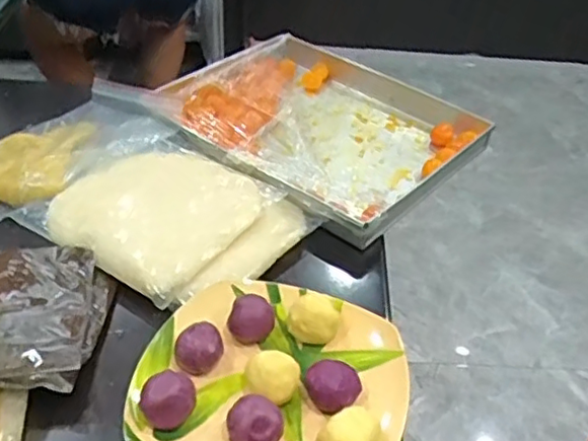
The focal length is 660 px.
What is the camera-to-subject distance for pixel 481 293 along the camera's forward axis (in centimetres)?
173.6

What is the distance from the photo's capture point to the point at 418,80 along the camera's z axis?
281.3 cm

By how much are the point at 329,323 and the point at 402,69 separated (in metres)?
2.42

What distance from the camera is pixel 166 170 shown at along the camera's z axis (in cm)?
75.2

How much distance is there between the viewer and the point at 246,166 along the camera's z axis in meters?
0.75

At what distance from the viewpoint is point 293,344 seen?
0.59m

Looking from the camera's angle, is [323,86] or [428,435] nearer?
[323,86]

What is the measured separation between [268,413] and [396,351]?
135 mm

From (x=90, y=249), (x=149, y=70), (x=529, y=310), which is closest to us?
(x=90, y=249)

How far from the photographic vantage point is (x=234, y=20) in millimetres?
2485

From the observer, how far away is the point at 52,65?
72.53 inches

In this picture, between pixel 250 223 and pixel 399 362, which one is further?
pixel 250 223

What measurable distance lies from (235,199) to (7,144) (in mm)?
293

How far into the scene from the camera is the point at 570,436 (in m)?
1.44

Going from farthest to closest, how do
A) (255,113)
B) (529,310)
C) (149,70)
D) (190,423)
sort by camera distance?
1. (149,70)
2. (529,310)
3. (255,113)
4. (190,423)

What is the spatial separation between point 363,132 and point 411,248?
1055 millimetres

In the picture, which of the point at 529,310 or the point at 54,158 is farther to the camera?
the point at 529,310

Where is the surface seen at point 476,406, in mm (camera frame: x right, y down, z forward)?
(412, 417, 1467)

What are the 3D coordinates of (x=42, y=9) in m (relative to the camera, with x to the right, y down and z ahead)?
(-0.689, -0.577, 1.811)

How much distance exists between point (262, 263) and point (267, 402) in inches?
6.99

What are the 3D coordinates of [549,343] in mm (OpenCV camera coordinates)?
(640, 307, 1626)

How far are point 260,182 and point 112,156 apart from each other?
17.9cm

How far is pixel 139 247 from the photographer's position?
2.156 feet
